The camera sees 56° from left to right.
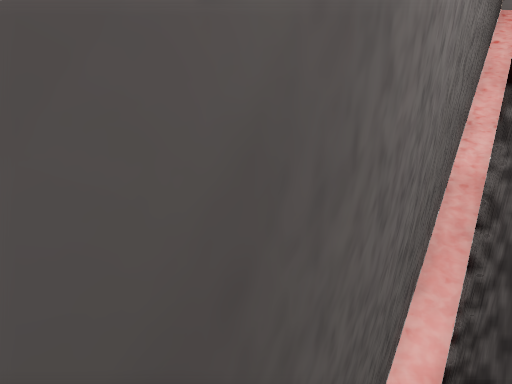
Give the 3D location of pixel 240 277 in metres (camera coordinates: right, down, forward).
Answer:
(-0.007, 0.039, 0.220)

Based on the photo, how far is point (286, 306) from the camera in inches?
11.64

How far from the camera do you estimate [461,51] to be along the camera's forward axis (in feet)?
3.497

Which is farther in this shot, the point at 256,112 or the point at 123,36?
the point at 256,112

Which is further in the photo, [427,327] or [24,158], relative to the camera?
[427,327]

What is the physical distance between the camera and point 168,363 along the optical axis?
0.177m

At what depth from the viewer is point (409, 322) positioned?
1.373 m

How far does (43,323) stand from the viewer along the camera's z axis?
11.6cm

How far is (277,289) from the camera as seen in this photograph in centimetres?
27.2

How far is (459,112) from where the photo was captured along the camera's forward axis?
5.012ft

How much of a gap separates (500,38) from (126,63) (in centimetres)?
326.3

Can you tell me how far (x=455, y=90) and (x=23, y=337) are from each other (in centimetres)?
121.5

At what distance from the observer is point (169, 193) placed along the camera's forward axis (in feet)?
0.502

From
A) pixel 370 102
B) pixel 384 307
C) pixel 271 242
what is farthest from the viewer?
pixel 384 307

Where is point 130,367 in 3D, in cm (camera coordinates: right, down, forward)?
(-4.1, 5.7, 15.5)

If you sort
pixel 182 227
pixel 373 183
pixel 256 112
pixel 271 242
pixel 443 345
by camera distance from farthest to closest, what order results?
pixel 443 345, pixel 373 183, pixel 271 242, pixel 256 112, pixel 182 227

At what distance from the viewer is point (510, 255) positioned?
42.4 cm

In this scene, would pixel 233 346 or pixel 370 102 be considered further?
pixel 370 102

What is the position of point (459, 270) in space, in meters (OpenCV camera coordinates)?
(0.642, 0.248, 1.507)

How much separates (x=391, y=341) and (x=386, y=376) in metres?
0.161

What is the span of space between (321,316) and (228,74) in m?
0.270

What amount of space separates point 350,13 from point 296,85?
0.082 meters

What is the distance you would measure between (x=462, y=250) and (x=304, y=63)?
4.964ft
